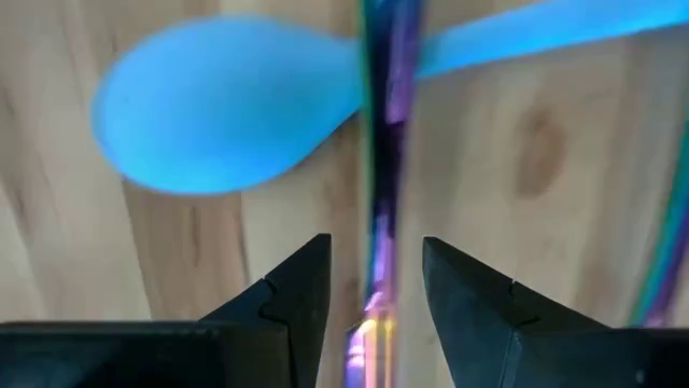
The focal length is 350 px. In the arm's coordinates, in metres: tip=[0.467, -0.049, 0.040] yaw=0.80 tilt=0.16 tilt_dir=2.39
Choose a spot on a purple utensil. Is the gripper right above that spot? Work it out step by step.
Purple utensil: pixel (384, 183)
Spot straight below the gripper: (374, 237)
Offset right in the picture ≈ 0.003 m
Offset up in the picture ≈ 0.021 m
Picture right, in the arm's axes = (cos(yaw), sin(yaw)) = (cos(0.80), sin(0.80)) = (0.697, 0.717)
Picture up, in the arm's axes = (-sin(yaw), cos(yaw)) = (-0.717, 0.697)
Move = offset right × picture right + offset up × picture up = 0.003 × (0.697, 0.717) + 0.021 × (-0.717, 0.697) = (-0.013, 0.017) m
New position = tip + move = (0.467, -0.049) + (-0.013, 0.017) = (0.454, -0.032) m
Distance to move = √((-0.013)² + 0.017²) = 0.021 m
Lined up (within 0.02 m)? 0.021 ≥ 0.02, so no
